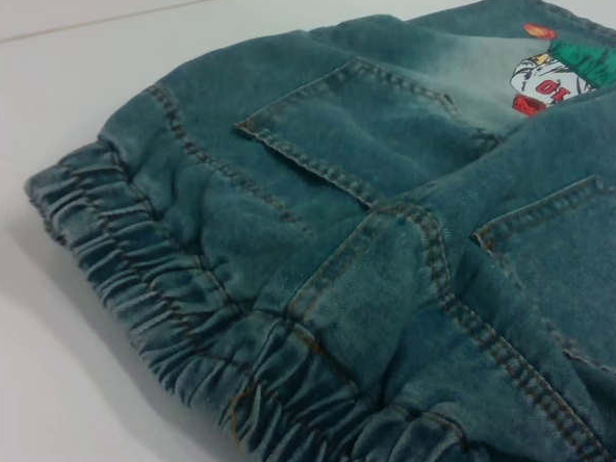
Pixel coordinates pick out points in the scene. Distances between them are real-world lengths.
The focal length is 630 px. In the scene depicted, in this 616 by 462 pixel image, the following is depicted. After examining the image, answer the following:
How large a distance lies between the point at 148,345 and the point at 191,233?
0.058 meters

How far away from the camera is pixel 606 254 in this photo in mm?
314

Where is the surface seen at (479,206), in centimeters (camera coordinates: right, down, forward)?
(8.3, -1.2, 31.0)

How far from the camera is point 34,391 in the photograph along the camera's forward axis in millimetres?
226

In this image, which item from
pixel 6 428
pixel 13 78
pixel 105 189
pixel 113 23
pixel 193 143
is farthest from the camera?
pixel 113 23

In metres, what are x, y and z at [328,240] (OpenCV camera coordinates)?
(0.009, 0.004, 0.278)

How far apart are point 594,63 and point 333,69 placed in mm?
215

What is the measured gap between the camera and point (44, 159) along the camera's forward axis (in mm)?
319

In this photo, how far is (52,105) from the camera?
1.164ft

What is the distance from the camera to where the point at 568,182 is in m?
0.340

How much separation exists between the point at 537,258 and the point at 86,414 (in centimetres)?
20.9

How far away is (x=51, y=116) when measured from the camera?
0.347m

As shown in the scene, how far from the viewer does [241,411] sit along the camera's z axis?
0.736ft

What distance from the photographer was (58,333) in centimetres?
24.5

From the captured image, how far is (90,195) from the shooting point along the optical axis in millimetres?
263

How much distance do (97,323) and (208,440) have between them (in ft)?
0.221

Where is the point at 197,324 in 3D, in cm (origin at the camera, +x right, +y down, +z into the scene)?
(-4.3, 3.6, 24.6)

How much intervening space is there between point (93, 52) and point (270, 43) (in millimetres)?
113

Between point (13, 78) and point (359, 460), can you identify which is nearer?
point (359, 460)

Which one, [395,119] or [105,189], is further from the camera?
[395,119]

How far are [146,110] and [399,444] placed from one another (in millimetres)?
196

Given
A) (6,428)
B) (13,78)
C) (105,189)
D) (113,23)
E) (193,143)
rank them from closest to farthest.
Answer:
(6,428) < (105,189) < (193,143) < (13,78) < (113,23)

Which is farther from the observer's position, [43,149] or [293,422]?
[43,149]
